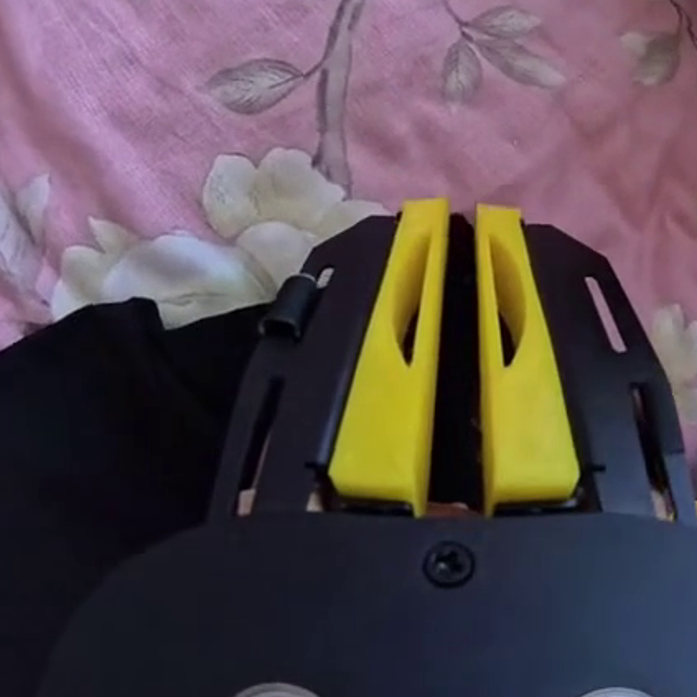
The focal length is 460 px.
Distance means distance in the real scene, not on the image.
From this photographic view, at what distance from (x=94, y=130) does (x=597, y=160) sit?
0.267 metres

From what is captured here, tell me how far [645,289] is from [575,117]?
106 millimetres

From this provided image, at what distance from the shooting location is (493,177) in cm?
21.2

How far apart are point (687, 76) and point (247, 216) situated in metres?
0.295

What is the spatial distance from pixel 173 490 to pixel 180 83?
186 millimetres

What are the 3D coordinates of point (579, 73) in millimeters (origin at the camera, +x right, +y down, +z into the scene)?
(130, -155, 210)

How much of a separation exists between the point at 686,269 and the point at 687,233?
0.023 meters

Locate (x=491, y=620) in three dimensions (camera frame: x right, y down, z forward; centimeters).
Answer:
(1.5, 3.4, 5.2)

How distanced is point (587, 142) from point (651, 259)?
7.7 cm

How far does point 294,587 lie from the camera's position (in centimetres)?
5.9

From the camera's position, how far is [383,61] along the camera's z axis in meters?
0.203

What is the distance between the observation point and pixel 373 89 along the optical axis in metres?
0.204

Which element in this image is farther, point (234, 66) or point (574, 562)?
point (234, 66)

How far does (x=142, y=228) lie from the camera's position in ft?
0.678

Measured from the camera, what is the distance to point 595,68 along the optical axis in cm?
21.0

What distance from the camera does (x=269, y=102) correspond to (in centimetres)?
20.3

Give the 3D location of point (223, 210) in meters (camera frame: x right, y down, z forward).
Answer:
(-0.060, -0.060, 0.209)

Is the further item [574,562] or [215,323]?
[215,323]

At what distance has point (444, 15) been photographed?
0.201 m

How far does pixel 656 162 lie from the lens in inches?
8.52
